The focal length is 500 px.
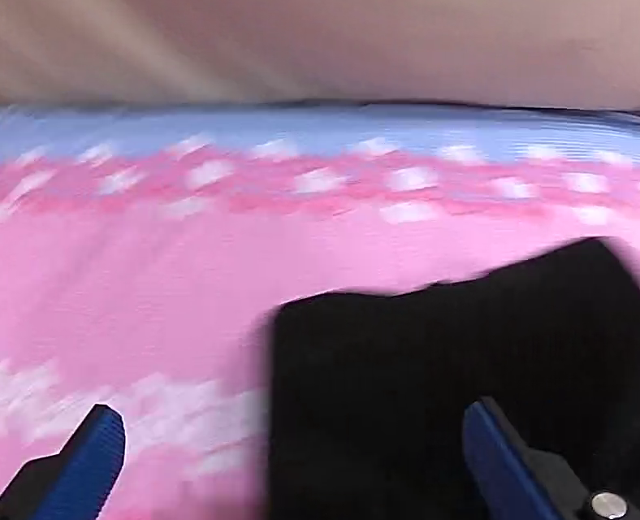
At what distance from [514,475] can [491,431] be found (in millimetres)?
15

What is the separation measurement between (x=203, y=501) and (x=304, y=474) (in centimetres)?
5.2

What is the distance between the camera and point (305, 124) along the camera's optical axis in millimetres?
535

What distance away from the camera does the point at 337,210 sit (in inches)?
16.37

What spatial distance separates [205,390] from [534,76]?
0.451 metres

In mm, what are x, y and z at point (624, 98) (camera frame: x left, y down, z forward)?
(-375, -197, 506)

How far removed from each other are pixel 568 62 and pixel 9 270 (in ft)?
1.869

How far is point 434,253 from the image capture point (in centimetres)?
37.6

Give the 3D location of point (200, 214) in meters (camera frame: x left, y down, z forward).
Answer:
(0.099, -0.038, 0.406)

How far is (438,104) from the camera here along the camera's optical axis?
55.6 cm

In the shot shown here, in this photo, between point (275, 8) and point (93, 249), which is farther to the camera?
point (275, 8)

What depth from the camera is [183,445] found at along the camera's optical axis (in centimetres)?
24.5

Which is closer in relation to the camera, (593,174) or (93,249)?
(93,249)

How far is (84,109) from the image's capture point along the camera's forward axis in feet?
1.857

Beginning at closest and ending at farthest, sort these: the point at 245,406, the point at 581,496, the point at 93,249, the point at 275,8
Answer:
the point at 581,496 → the point at 245,406 → the point at 93,249 → the point at 275,8

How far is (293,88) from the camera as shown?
527 mm

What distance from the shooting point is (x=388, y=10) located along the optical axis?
1.357 ft

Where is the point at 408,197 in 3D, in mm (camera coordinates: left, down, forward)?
(-79, -55, 433)

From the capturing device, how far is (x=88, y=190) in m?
0.433

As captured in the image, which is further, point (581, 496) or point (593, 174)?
point (593, 174)

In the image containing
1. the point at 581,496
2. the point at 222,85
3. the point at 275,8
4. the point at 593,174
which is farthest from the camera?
the point at 222,85

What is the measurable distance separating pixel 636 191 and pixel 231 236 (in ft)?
1.388

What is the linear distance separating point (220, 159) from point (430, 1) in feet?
0.828
